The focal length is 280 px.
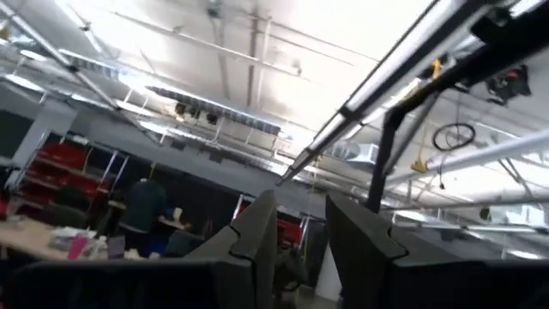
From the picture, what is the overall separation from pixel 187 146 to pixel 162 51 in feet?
6.614

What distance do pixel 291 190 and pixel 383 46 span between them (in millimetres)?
3454

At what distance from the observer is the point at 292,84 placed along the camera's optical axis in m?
3.377

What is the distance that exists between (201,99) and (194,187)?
1612 mm

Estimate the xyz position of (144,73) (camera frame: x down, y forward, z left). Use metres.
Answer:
(-1.228, 4.053, 1.934)

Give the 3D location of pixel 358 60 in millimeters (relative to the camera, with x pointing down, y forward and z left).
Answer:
(-901, 2583, -772)

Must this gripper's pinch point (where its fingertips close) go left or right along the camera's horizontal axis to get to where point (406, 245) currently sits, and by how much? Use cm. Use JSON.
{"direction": "right", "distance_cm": 2.0}

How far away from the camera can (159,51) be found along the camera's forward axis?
11.999ft

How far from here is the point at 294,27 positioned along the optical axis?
2.482m

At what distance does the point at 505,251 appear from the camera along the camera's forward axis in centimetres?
515.4

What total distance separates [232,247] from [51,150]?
5.661 meters

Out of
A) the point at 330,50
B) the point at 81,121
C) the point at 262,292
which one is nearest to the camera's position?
the point at 262,292

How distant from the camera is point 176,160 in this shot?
16.626 feet

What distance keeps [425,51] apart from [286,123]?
2.929m

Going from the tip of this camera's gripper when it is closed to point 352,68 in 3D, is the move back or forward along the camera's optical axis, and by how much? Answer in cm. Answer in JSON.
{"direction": "forward", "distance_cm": 261.8}

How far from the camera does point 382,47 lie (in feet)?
7.685

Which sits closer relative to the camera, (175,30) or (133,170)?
(175,30)

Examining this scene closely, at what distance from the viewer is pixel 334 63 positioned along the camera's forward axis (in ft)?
9.070

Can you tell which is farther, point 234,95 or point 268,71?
point 234,95

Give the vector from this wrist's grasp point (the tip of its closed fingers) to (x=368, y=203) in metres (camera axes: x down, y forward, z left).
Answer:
(0.130, 0.774, -0.284)

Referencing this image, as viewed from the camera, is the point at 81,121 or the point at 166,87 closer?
the point at 166,87

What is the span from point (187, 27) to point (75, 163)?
3124mm

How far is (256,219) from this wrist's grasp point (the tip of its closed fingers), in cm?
3.5

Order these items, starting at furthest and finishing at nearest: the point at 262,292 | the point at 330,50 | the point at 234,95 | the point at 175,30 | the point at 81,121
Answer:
the point at 81,121
the point at 234,95
the point at 175,30
the point at 330,50
the point at 262,292

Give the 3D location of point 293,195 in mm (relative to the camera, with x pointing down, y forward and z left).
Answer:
(729, 5309, -334)

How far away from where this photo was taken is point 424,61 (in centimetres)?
130.9

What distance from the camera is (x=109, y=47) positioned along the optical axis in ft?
12.935
